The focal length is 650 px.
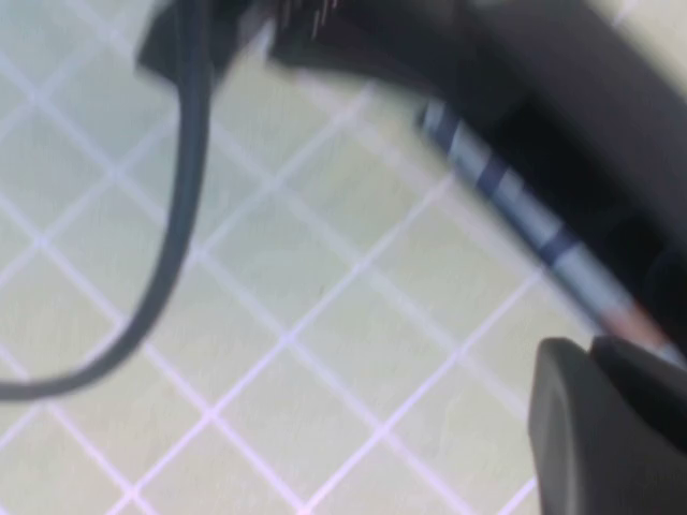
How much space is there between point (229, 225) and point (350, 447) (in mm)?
99

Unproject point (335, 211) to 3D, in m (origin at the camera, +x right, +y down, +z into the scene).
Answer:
(-0.002, -0.024, 0.257)

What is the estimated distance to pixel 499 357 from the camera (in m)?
0.240

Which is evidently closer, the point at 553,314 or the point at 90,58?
the point at 553,314

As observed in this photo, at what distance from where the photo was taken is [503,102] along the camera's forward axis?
217 millimetres

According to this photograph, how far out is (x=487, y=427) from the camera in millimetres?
236

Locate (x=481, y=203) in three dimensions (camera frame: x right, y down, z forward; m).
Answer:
(0.054, -0.026, 0.253)

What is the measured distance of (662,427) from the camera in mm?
91

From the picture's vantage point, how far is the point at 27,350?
0.257 m

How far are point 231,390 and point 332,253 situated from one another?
0.211 feet

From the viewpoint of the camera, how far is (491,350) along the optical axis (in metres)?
0.241

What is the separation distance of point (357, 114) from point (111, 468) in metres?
0.167

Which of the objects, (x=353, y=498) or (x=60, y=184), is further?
(x=60, y=184)

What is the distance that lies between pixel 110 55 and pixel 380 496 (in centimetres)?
21.4

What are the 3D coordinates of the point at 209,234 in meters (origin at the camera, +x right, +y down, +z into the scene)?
(-0.053, -0.015, 0.261)

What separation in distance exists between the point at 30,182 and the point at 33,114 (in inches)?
1.22

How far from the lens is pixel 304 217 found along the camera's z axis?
258 mm

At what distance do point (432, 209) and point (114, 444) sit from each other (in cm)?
15.0

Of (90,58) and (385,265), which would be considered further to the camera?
(90,58)

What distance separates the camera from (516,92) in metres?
0.215

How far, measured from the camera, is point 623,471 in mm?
75
